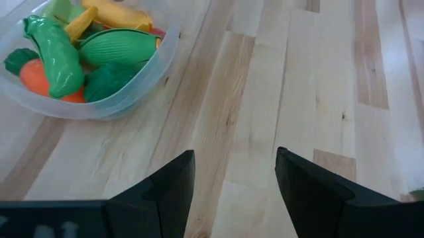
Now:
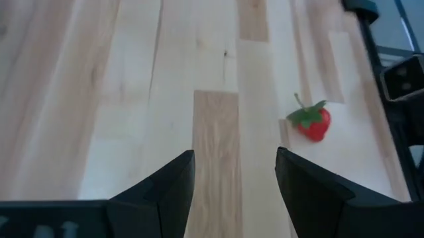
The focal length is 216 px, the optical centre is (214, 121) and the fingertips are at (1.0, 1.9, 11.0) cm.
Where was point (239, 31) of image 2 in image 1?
[357, 95]
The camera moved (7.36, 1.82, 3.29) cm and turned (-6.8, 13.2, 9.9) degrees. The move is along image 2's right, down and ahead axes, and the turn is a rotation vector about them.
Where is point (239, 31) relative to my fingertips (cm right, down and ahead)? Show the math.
In image 1: (357, 95)
Lens distortion: small
Without the rotation = (357, 95) rotated by (6.8, -13.2, -9.9) degrees = (289, 55)
Shift in x = 289 − 239 = 50 px
Pixels from centre = 289 − 214 = 75 px
Depth = (focal length × move right − pixels from centre × move ahead) ÷ shift = (216 × 7.36 − 75 × 3.29) ÷ 50 = (1589.76 − 246.75) ÷ 50 = 1343.01 ÷ 50 = 26.9 cm
Right of the camera ≈ 3.2 cm
Down from the camera ≈ -11.3 cm
From the fingertips = (right, down, depth) − fingertips = (3.2, -11.3, 26.9) − (1.0, 1.9, 11.0) = (2.2, -13.2, 15.9) cm
Between the fingers? no
